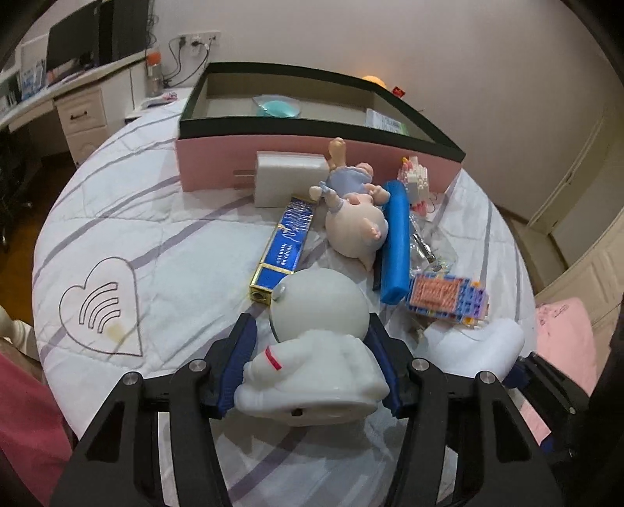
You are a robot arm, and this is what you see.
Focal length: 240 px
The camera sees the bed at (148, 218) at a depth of 13.9 cm.
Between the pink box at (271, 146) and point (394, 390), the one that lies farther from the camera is the pink box at (271, 146).
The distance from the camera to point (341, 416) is 7.1 cm.
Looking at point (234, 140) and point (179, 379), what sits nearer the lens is point (179, 379).
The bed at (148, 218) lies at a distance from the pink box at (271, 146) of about 10.0 cm.
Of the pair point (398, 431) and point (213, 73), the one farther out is point (213, 73).
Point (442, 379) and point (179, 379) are 8.8 cm apart.
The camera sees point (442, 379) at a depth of 6.4 cm.
